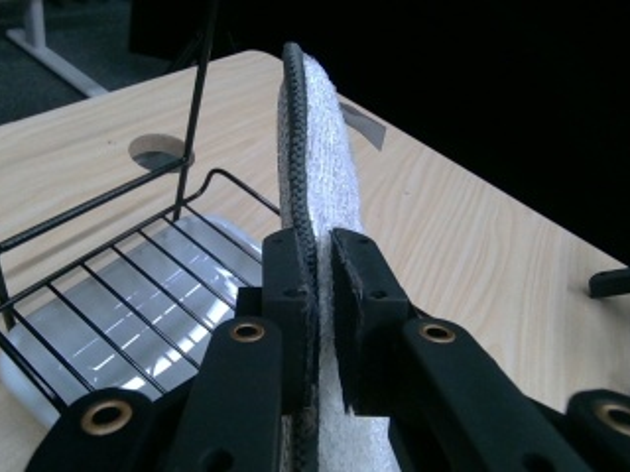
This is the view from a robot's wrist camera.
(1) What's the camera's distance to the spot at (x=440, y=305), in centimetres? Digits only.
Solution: 31.3
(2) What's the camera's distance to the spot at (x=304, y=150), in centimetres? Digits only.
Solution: 12.7
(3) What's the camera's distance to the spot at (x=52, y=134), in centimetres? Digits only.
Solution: 29.2
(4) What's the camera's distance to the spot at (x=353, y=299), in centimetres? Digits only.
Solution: 8.3
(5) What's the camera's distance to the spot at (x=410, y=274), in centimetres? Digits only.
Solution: 32.6
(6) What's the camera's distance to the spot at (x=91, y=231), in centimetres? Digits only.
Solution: 24.7
